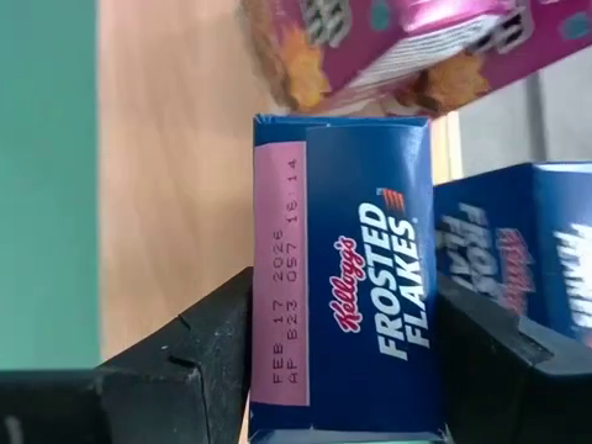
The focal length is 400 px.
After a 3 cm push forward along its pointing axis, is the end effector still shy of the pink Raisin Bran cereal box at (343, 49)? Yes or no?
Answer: Yes
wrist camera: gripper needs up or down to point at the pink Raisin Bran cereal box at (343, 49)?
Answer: Up
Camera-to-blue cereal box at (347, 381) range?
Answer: 8.1 cm
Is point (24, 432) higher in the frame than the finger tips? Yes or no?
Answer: No
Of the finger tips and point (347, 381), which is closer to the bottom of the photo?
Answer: Point (347, 381)
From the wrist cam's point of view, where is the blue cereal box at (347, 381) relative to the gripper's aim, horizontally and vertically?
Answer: 0.3 cm to the left and 0.3 cm down
